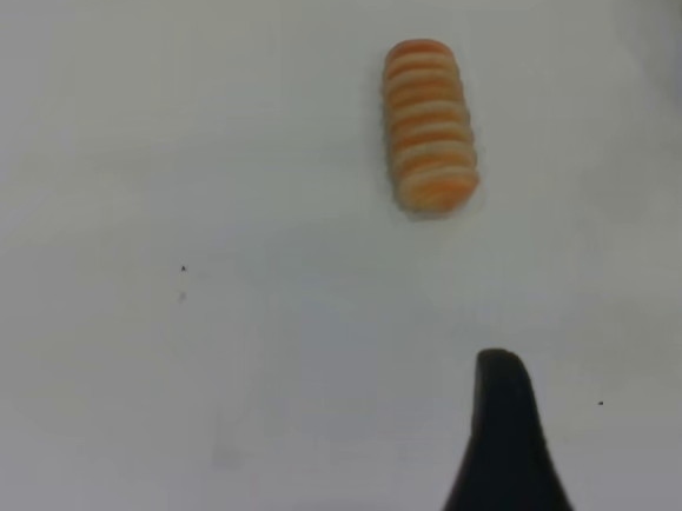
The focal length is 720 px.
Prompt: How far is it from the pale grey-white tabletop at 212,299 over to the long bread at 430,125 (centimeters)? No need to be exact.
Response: roughly 20 cm

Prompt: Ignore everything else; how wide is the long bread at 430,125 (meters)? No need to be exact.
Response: Just about 0.07 m.

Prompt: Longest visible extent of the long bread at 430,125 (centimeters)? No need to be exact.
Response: Roughly 14 cm.

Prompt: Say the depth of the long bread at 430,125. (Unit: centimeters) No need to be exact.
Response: About 52 cm from the camera.

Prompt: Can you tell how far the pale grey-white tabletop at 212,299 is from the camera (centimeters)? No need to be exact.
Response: About 50 cm from the camera.

